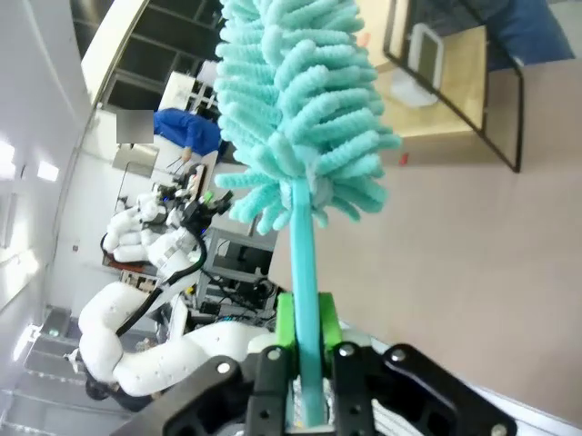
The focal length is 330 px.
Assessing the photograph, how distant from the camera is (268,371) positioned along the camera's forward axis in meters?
0.097

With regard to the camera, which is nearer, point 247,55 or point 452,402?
point 452,402

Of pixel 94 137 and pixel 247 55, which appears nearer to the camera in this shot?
pixel 247 55

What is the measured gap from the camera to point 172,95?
14.615ft

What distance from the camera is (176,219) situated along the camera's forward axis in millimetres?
974

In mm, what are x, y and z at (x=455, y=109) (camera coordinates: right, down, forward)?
(204, -144, 354)

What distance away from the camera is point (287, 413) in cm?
8.1

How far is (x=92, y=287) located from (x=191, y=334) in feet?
17.702

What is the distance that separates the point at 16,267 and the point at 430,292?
4032mm

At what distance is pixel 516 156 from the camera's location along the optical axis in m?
0.472

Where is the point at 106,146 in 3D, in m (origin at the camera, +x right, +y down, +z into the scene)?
(-3.260, -1.385, 5.041)

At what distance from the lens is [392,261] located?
26.83 inches

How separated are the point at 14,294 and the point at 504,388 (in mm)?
4256

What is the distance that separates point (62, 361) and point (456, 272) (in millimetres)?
4856

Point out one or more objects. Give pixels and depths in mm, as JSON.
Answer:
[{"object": "fluffy teal duster", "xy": [300, 109], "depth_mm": 131}]

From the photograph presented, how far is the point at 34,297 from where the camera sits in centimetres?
364.8

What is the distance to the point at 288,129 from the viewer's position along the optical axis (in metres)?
0.130

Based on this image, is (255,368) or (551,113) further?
(551,113)
